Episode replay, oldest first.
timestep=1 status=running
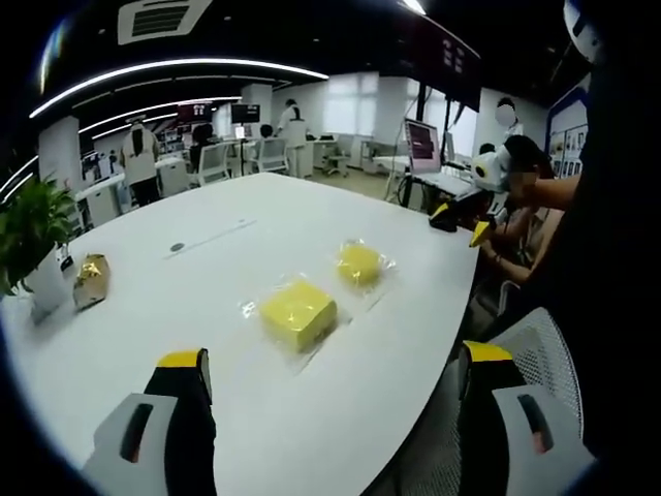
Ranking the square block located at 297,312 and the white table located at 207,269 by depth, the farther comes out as the white table.
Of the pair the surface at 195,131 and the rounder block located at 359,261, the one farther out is the surface at 195,131.
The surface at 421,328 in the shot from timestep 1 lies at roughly 30.8 centimetres from the camera.
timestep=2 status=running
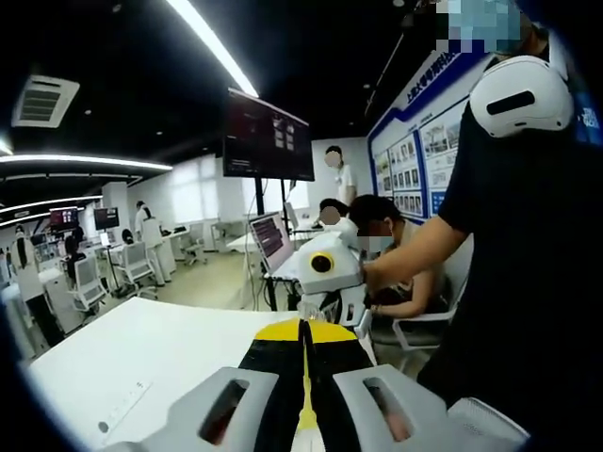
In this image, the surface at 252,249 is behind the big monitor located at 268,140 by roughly 124.5 centimetres.
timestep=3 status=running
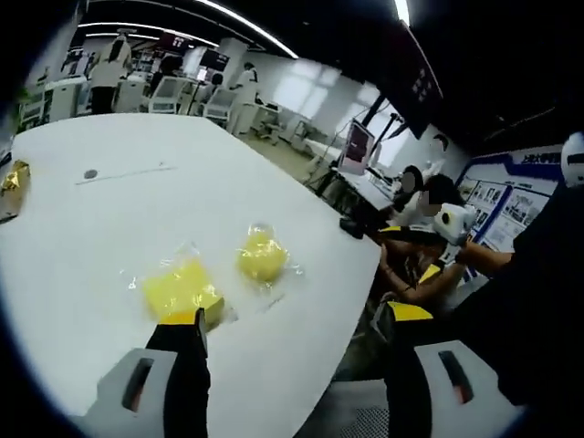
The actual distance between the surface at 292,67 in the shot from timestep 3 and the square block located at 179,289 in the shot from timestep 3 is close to 599.2 centimetres.
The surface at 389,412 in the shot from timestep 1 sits 19.3 centimetres from the camera.
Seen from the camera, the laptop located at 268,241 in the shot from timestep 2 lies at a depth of 86.4 centimetres.
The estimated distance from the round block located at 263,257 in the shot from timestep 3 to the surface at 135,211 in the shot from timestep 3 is 25.9 centimetres.
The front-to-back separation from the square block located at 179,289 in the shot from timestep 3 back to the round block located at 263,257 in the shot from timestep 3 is 11.7 centimetres.
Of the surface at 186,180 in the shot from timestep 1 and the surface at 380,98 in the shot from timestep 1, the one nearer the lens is the surface at 186,180 in the shot from timestep 1.
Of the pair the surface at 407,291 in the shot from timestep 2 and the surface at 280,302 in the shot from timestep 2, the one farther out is the surface at 280,302 in the shot from timestep 2.
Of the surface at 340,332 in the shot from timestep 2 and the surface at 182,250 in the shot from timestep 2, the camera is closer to the surface at 340,332 in the shot from timestep 2.
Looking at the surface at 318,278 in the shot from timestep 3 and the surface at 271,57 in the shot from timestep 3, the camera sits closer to the surface at 318,278 in the shot from timestep 3.
